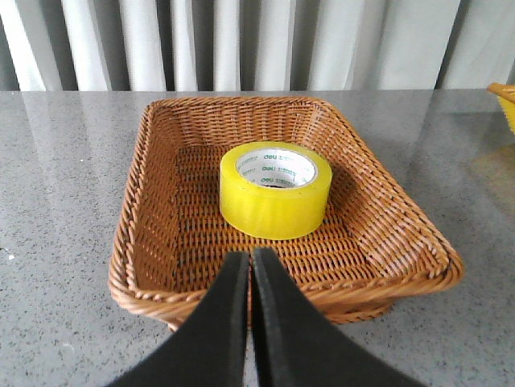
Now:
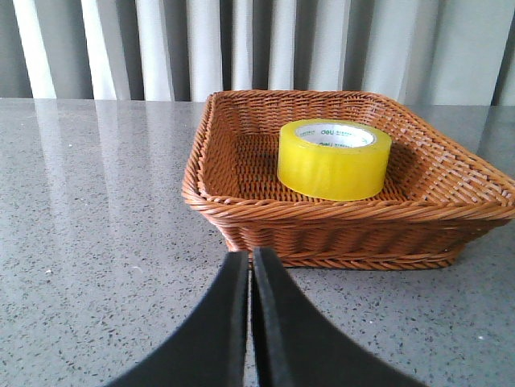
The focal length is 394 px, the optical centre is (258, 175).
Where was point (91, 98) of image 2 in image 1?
[16, 90]
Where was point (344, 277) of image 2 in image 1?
hidden
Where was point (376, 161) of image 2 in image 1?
[316, 200]
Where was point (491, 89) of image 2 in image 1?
[435, 74]
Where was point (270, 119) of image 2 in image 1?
[214, 128]
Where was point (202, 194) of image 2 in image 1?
[130, 287]
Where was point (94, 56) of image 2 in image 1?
[14, 46]
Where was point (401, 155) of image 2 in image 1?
[342, 178]
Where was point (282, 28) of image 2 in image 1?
[225, 12]
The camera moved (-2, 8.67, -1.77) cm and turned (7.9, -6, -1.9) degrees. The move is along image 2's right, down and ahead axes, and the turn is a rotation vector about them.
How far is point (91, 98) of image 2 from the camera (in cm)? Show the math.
Same point in image 1: (16, 90)
Lens distortion: small
Corrected for the turn = (16, 90) rotated by (-7.9, 6, 1.9) degrees = (76, 142)
Disparity in y = 142 - 98 = 44 px
Pixels from centre = 142 - 175 = -33 px
Depth = (focal length * move down - pixels from centre * move ahead) / disparity = (394 * 8.67 - (-33) * (-1.77)) / 44 = (3415.98 - 58.41) / 44 = 3357.57 / 44 = 76.3 cm
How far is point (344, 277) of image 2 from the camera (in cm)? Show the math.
Same point in image 1: hidden, so can't triangulate
Depth by eye: about 28.6 cm
